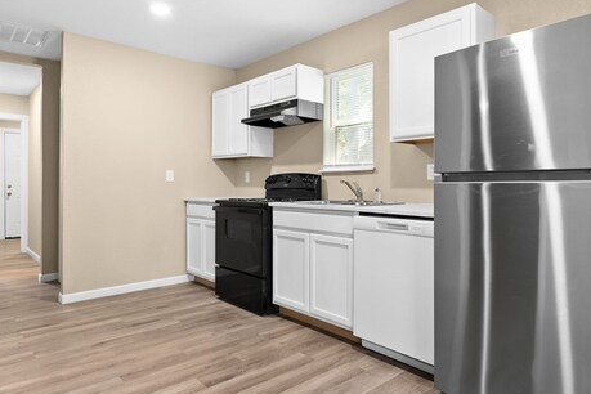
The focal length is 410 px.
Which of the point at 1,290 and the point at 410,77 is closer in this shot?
the point at 410,77

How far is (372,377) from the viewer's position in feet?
7.62

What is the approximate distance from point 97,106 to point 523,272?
156 inches

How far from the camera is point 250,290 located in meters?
3.59

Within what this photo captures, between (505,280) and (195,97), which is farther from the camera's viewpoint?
(195,97)

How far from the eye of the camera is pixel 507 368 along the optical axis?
68.4 inches

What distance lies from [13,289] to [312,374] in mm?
3729

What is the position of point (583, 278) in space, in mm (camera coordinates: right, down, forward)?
(1083, 306, 1505)

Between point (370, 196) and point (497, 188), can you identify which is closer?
point (497, 188)

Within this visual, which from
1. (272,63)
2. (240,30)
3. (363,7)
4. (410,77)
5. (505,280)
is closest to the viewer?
(505,280)

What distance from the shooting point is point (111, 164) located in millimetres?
4236

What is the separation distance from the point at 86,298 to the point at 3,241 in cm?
543

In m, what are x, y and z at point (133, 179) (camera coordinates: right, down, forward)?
(-1.66, -0.18, 4.38)

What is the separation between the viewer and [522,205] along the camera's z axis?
1.66 meters

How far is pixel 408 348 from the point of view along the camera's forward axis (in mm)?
2324

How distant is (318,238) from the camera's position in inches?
117

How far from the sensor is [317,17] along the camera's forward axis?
3462 mm

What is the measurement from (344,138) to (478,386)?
235 centimetres

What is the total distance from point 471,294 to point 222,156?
11.4 ft

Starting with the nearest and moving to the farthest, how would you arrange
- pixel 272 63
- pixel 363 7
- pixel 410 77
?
1. pixel 410 77
2. pixel 363 7
3. pixel 272 63

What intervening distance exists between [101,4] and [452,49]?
270cm

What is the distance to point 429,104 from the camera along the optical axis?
102 inches

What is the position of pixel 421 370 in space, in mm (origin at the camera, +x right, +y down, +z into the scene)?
(726, 988, 2366)
